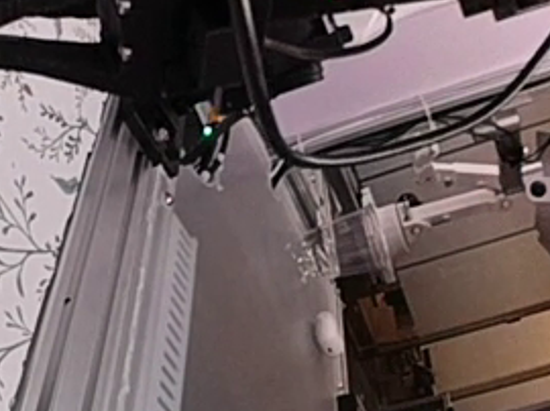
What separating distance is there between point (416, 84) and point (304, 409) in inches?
15.26

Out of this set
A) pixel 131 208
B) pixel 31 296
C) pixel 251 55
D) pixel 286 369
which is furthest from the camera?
pixel 286 369

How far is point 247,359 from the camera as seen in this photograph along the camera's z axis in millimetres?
544

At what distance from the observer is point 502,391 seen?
4.84m

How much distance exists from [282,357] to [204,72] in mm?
452

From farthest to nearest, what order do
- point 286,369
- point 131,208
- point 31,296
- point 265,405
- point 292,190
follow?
1. point 292,190
2. point 286,369
3. point 265,405
4. point 131,208
5. point 31,296

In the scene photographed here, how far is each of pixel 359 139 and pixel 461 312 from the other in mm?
4416

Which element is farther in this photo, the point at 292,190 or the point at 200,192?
the point at 292,190

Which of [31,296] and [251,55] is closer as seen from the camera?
[251,55]

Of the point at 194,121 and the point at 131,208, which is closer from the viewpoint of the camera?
the point at 131,208

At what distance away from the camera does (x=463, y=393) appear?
4930 mm

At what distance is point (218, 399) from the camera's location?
1.510ft

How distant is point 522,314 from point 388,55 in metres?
4.51

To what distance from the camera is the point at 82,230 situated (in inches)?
14.06

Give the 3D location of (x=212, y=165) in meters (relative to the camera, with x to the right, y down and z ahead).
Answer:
(-0.054, -0.034, 0.603)

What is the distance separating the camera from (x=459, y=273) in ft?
16.09

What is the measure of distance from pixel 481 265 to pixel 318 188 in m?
3.99

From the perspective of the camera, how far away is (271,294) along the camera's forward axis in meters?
0.66

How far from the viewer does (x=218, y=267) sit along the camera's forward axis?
1.789 feet

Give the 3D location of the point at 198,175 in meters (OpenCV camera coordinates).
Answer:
(-0.062, -0.024, 0.567)

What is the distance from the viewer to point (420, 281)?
16.347 feet

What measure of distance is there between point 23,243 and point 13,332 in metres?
0.05

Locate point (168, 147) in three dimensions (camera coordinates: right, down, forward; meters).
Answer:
(-0.076, -0.042, 0.493)
